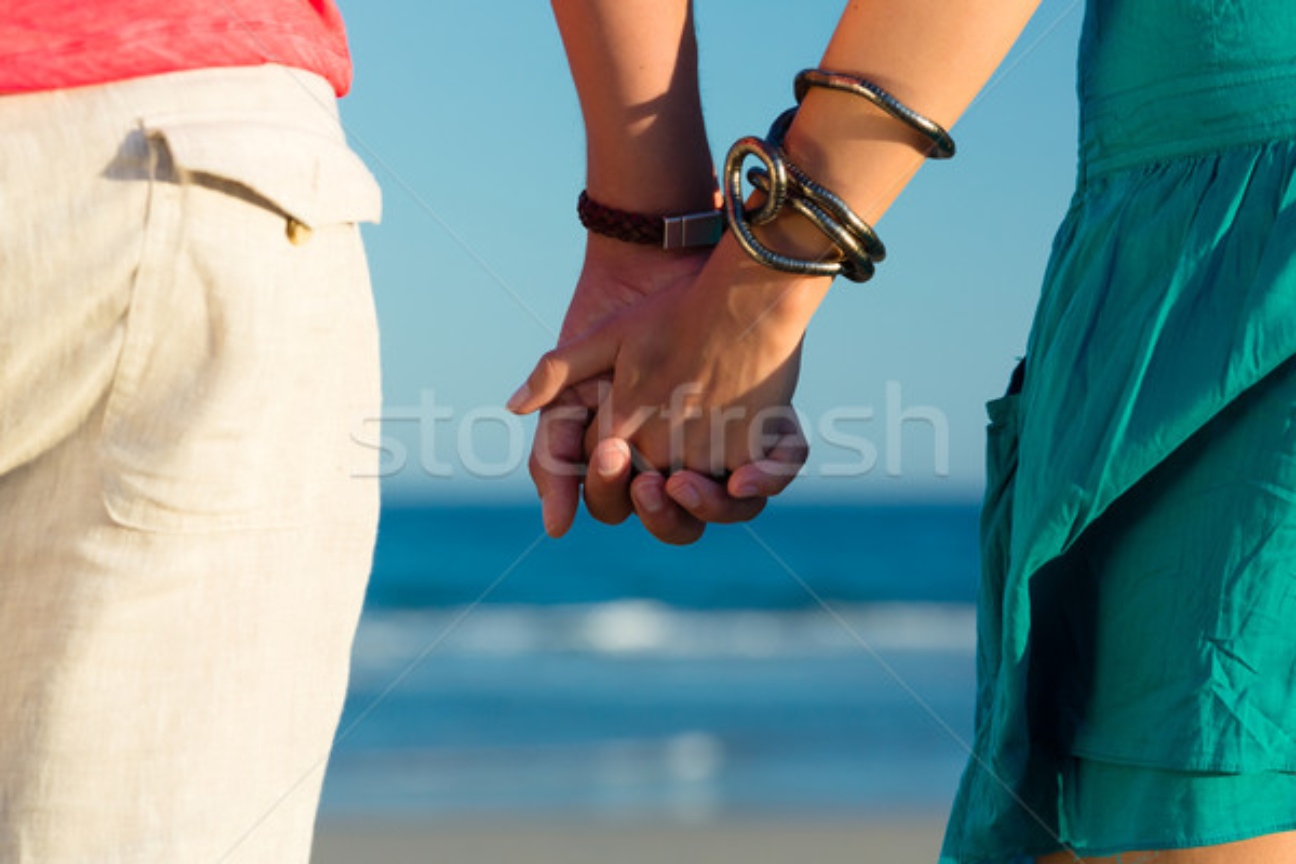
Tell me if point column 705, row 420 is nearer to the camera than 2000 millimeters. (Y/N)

Y

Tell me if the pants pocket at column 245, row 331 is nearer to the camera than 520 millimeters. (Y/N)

N

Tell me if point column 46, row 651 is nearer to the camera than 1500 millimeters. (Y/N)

Y

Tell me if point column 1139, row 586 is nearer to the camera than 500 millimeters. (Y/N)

N

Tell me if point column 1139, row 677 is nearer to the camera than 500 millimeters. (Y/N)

N

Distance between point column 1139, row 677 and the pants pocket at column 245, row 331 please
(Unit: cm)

~44.4 centimeters

